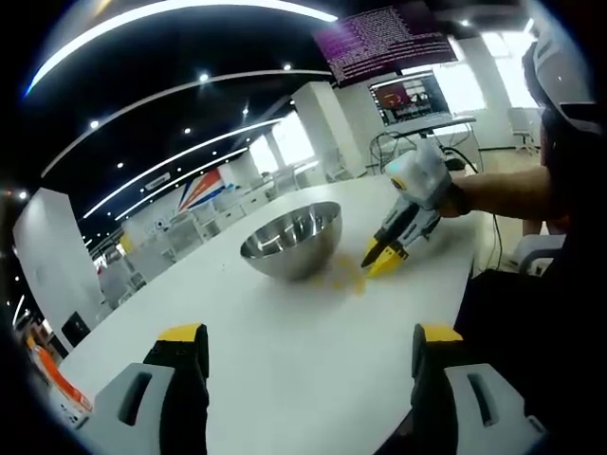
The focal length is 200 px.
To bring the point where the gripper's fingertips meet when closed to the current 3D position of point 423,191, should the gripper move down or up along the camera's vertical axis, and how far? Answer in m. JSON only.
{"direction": "up", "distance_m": 0.099}

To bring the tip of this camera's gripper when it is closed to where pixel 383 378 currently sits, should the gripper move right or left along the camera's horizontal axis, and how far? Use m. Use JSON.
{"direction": "right", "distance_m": 0.068}

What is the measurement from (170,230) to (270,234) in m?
2.137

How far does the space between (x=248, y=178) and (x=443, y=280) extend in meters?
6.157

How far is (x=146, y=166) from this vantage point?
353.4 cm

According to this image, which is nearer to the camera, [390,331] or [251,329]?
[390,331]

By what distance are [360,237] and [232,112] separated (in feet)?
15.300

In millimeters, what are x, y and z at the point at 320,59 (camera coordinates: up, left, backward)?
(3399, -183, -2870)

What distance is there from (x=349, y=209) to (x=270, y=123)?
17.596ft

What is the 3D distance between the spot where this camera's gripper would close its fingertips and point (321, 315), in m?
0.139

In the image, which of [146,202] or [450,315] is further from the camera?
[146,202]

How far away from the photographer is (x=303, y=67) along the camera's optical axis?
117.93 inches

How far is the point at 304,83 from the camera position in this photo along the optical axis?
3709 mm

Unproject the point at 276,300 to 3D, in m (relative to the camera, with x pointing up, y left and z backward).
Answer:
(-0.115, 0.058, -0.320)

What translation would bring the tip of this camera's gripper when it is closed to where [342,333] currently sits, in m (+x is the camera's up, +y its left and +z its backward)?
(-0.066, -0.039, -0.084)

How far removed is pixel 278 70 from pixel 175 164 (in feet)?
13.139

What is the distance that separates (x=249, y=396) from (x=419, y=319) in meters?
0.204

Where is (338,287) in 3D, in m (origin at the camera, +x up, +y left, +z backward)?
(-0.084, -0.041, -0.290)

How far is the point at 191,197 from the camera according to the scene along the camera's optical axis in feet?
17.684

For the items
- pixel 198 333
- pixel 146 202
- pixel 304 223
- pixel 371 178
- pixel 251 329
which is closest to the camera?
pixel 198 333

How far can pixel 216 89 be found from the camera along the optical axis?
104.42 inches

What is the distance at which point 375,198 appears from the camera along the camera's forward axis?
0.590 meters

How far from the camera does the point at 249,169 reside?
5.700 meters

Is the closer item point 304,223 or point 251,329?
point 251,329

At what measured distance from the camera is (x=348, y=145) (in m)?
3.853

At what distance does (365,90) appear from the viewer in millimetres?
3366

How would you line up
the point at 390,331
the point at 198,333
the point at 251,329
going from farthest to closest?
the point at 251,329
the point at 390,331
the point at 198,333
